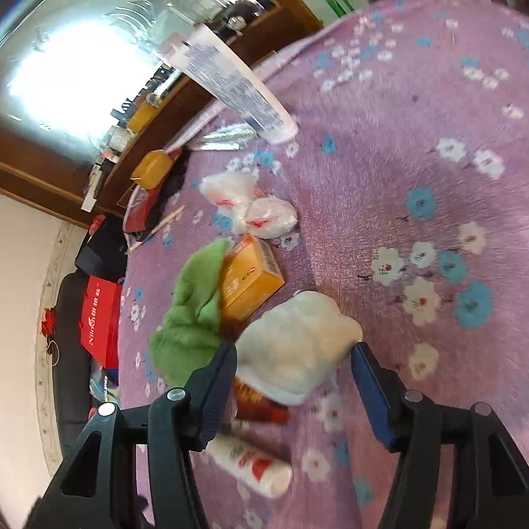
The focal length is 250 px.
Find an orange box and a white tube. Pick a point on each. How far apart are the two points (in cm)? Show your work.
Orange box: at (252, 276), depth ≈ 17.9 cm
White tube: at (268, 476), depth ≈ 12.6 cm
Difference across the image ≈ 13.1 cm
Depth difference = 17.9 - 12.6 = 5.3 cm
Straight-line distance = sqrt(difference across the image^2 + depth difference^2) = sqrt(13.1^2 + 5.3^2) = 14.1 cm
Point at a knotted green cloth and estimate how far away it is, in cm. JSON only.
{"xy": [187, 342], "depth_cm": 15.9}
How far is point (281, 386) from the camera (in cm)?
10.7
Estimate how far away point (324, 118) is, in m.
0.220
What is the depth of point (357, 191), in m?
0.179
